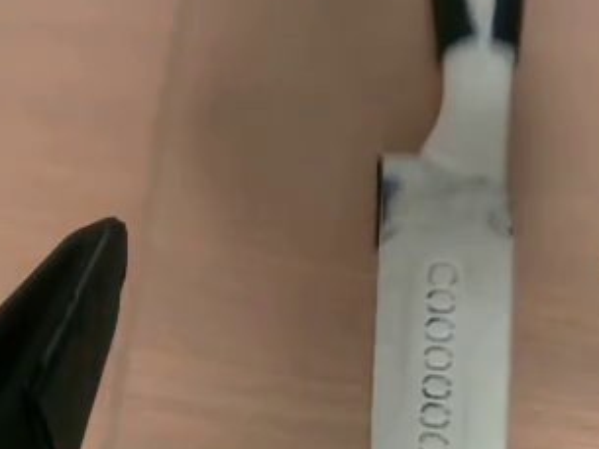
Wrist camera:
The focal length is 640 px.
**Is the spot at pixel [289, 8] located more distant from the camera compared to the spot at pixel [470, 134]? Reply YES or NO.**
YES

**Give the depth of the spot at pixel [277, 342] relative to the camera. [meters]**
0.228m

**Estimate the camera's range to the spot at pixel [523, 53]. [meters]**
0.245m

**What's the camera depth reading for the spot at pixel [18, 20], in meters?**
0.270m

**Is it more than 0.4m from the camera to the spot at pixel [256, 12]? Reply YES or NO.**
NO

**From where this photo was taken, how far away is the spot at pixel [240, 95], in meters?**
0.254m

